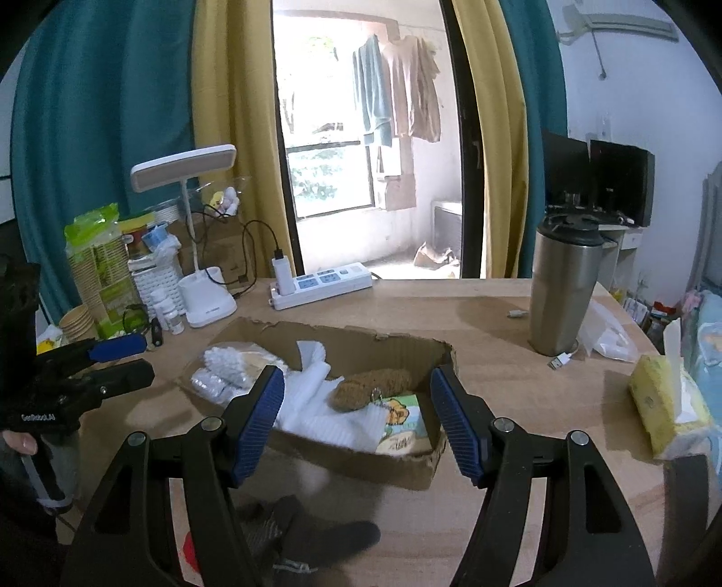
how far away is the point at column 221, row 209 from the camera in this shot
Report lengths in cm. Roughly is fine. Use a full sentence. In this image, the depth of the point at column 221, row 209 is roughly 50 cm.
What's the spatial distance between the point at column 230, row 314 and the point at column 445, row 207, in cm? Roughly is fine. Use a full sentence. The estimated distance from the point at column 445, row 207 to the point at column 230, row 314 is 234 cm.
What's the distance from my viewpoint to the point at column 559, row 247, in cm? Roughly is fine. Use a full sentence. The point at column 559, row 247 is at a depth of 23 cm.
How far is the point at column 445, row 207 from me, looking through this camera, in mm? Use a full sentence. In this image, the depth of the point at column 445, row 207 is roughly 2399 mm.
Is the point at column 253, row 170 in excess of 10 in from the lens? yes
